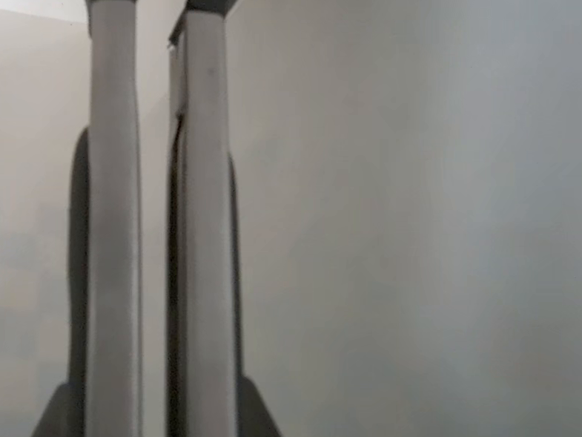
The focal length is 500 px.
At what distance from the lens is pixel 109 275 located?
70 millimetres

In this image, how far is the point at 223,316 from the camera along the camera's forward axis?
0.257 feet

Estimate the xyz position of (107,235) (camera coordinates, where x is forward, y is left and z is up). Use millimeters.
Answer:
(71, 27, -3)

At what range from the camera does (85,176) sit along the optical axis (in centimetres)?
7.3

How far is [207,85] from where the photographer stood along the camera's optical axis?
0.263 ft

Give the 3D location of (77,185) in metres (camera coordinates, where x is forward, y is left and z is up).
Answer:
(0.074, 0.033, 0.004)

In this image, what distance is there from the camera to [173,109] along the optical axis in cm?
8.9

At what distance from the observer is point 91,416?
69 millimetres

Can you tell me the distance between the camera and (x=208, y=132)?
0.080m

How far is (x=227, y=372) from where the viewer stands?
7.8 cm

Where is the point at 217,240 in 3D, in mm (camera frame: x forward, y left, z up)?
(79, 12, -3)

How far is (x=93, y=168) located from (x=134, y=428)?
0.113 feet

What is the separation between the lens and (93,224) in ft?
0.229

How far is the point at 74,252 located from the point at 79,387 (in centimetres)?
1.9
